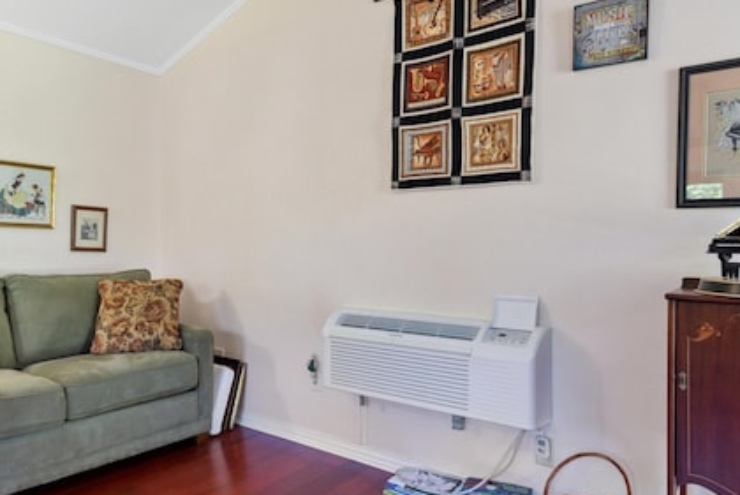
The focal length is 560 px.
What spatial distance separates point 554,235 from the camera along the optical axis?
242 centimetres

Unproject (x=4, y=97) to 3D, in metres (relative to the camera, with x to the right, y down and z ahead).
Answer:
(-2.09, -0.86, 3.02)

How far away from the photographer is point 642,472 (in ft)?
7.27

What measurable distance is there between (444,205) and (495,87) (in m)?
0.54

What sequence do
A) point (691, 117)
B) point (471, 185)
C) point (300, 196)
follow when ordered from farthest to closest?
point (300, 196) > point (471, 185) > point (691, 117)

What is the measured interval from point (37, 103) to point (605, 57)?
9.82 ft

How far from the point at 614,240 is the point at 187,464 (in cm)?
220

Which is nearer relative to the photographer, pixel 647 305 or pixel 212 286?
pixel 647 305

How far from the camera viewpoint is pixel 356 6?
2.97 m

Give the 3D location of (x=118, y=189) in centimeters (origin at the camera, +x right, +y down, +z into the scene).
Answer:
(-170, -39, 363)

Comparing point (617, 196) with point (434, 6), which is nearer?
point (617, 196)

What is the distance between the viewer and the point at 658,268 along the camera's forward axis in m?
2.20

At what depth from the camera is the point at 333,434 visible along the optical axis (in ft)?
9.79

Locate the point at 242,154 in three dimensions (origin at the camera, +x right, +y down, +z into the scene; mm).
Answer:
(-786, -564, 3379)

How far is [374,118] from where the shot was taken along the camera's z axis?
2897 mm

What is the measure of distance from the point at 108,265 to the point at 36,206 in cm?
60

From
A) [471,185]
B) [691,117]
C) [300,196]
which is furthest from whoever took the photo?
[300,196]

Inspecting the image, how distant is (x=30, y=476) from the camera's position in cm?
216

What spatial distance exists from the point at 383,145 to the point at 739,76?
1392mm

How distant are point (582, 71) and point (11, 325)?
292 cm

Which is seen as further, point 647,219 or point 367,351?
point 367,351

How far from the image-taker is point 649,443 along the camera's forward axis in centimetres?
221

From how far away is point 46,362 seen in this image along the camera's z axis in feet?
8.83
